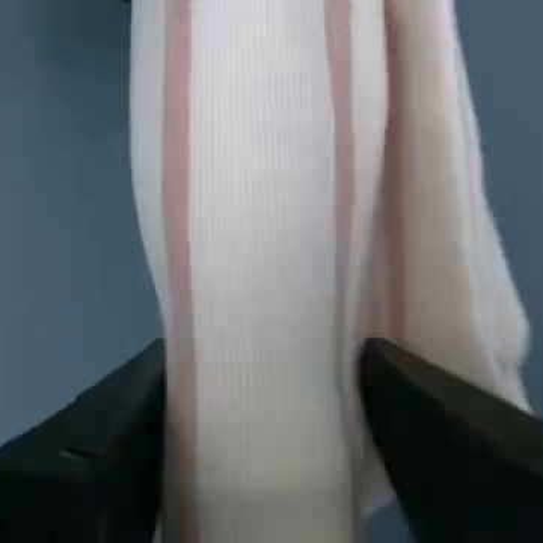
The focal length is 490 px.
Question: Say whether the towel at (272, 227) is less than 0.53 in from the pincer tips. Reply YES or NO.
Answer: NO

